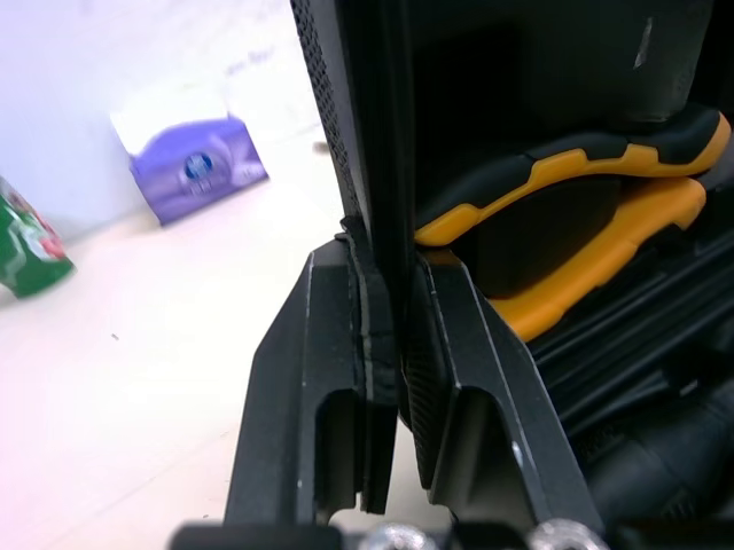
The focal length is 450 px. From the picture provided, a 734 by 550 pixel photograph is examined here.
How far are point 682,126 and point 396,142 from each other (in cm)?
8.6

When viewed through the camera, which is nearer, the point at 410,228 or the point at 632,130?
the point at 410,228

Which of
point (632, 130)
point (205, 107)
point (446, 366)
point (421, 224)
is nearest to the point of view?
point (446, 366)

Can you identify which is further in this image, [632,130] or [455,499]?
[632,130]

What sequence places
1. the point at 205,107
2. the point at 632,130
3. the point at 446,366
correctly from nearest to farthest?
the point at 446,366, the point at 632,130, the point at 205,107

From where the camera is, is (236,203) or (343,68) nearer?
(343,68)

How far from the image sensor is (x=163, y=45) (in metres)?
0.496

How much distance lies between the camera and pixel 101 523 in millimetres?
176

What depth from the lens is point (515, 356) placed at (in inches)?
2.46

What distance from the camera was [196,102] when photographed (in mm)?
528

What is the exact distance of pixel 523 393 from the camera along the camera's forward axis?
59 mm

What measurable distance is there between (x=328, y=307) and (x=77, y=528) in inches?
7.23

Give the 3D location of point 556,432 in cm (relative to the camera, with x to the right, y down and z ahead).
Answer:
(2.4, 2.0, 5.7)

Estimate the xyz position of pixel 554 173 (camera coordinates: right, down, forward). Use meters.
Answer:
(0.039, -0.021, 0.091)

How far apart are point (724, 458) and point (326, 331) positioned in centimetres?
12.2

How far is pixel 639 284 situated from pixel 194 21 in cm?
54.2

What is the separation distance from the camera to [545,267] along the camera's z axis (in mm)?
109

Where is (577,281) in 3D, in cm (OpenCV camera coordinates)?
(5.2, 0.2, 11.0)

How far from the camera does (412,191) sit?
7.1 centimetres

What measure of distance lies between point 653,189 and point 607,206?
0.019 meters

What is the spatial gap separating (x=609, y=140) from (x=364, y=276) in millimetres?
66

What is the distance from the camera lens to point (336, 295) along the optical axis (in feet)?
0.223

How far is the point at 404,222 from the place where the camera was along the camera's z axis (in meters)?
0.072
